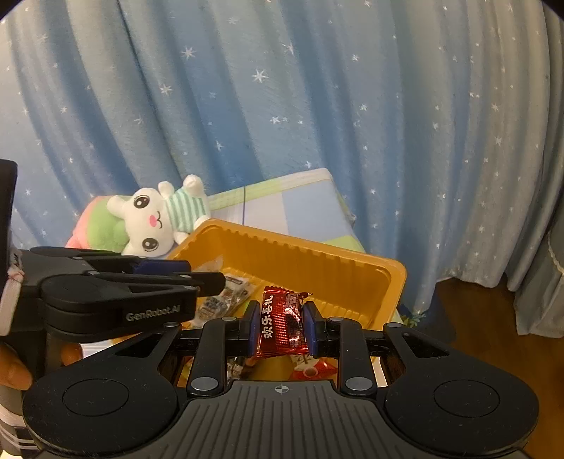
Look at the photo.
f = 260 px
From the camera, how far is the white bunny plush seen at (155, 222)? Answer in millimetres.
409
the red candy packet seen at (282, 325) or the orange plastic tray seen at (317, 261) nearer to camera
red candy packet
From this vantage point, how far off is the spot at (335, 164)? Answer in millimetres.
656
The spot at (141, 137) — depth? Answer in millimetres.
485
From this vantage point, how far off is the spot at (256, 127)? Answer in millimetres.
538
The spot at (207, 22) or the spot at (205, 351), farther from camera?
spot at (207, 22)
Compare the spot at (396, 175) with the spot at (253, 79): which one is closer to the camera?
spot at (253, 79)
